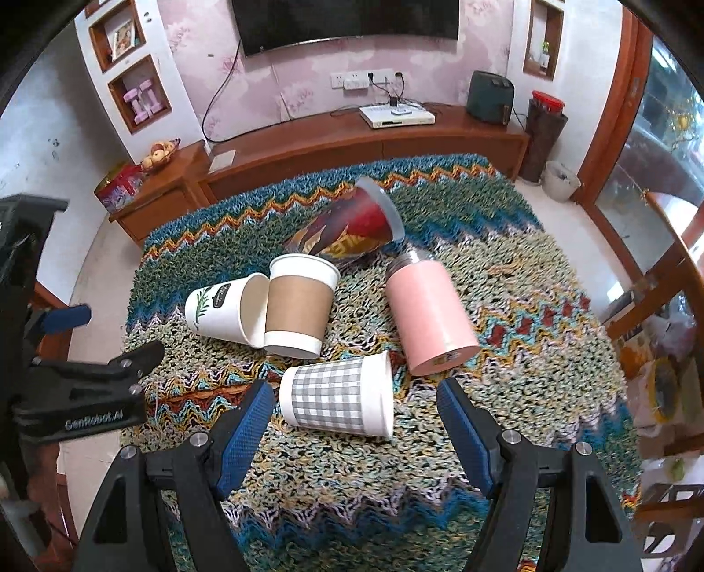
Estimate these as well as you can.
Camera distance of the point at (172, 260)?
0.351 m

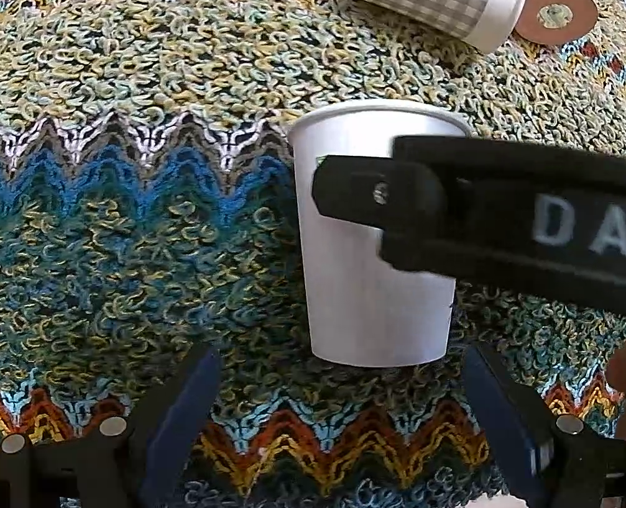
Camera distance of the point at (357, 333)?
0.121 m

